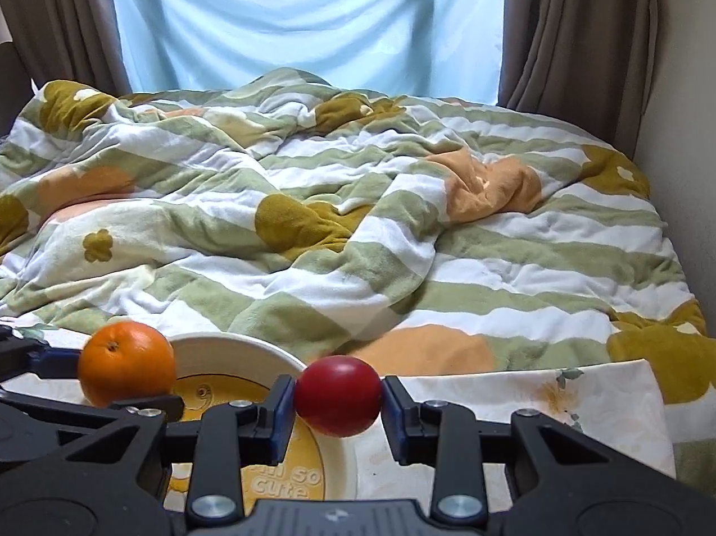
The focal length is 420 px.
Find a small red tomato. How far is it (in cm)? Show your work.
Location: (340, 390)
Endpoints: (338, 355), (338, 436)
Apparent span = 436 - 355 = 81 px
Physical span ≈ 2.7 cm
Distance from the camera = focal length × physical span / apparent span = 420 × 2.7 / 81 = 14.0 cm
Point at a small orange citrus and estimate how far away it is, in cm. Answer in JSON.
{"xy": [127, 357], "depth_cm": 18.3}
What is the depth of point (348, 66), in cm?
121.4
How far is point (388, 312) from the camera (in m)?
0.531
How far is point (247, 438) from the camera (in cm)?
9.3
